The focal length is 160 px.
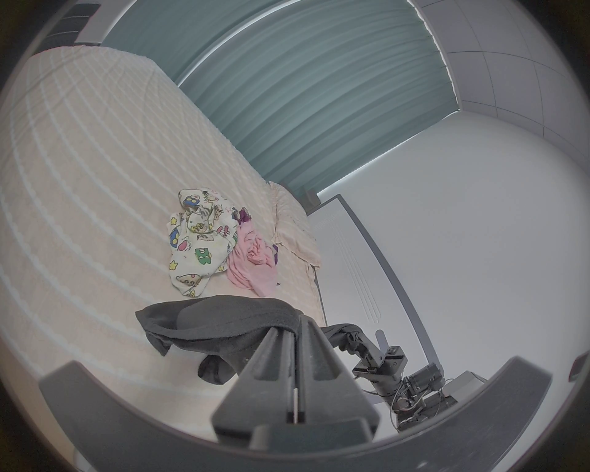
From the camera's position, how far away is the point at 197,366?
0.238m

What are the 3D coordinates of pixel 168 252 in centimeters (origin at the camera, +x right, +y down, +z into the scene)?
(-30.6, 3.9, 32.5)

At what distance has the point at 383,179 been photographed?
48.80 inches

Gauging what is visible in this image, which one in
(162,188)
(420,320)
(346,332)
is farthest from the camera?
(420,320)

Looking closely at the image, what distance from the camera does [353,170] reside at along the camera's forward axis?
1.644 meters

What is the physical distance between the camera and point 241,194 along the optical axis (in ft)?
2.569

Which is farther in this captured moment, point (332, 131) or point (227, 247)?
point (332, 131)

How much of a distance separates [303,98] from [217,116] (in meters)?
0.809

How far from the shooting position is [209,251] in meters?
0.371

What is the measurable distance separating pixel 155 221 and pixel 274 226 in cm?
61.5

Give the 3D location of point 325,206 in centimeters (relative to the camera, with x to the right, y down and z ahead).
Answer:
(28.8, -28.2, 147.2)

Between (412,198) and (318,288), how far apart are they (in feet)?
2.928

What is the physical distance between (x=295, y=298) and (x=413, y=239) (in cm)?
72.6

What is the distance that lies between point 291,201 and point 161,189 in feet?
3.152

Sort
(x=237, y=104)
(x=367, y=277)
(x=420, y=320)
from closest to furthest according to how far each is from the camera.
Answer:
(x=420, y=320)
(x=367, y=277)
(x=237, y=104)

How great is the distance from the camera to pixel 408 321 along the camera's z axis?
0.546 meters

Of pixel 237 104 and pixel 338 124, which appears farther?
pixel 338 124

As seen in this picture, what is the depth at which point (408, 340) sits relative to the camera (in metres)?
0.494

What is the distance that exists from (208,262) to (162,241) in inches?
5.08

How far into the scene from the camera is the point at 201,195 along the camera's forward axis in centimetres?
44.8

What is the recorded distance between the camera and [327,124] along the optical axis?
4.324 ft

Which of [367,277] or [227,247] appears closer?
[227,247]

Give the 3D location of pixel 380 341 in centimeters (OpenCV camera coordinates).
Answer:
(37.7, 46.1, 56.5)
